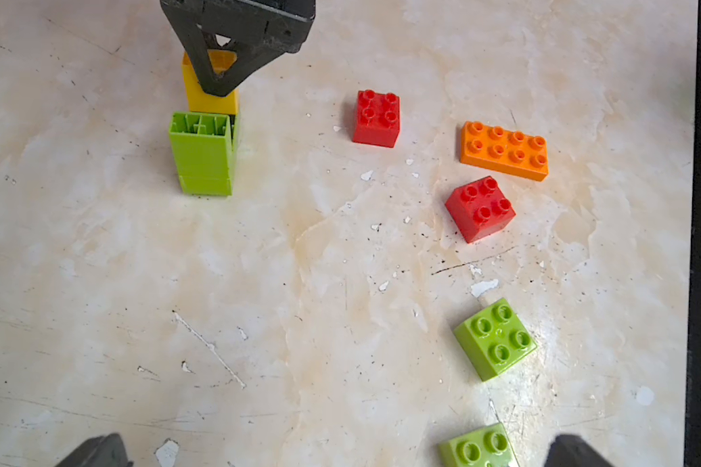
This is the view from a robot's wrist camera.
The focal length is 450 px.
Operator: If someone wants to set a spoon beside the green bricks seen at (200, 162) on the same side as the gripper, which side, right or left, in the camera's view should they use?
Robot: right
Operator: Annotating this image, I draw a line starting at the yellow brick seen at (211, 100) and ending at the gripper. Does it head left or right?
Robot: right
